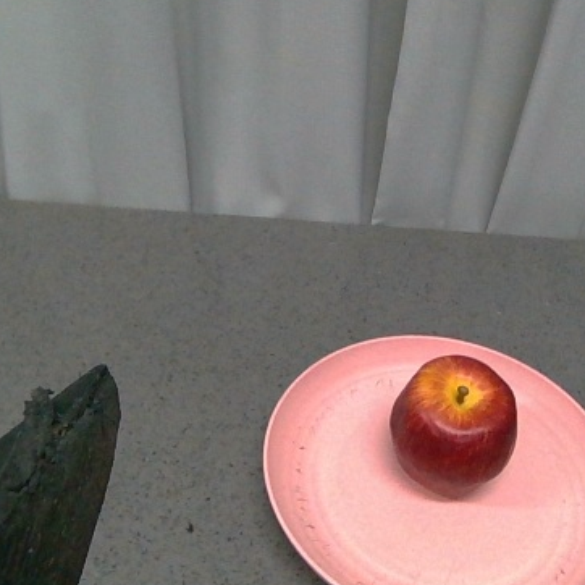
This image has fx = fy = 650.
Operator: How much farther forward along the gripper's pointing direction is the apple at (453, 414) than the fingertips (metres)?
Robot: 0.210 metres
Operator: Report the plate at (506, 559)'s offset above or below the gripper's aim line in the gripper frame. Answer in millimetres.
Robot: down 272 millimetres
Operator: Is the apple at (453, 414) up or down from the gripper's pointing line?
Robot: down
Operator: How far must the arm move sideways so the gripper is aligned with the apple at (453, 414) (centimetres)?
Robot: right 6.9 centimetres
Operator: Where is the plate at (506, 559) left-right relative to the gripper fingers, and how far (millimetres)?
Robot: right 100 millimetres
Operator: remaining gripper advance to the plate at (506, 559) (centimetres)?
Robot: 16.4 centimetres
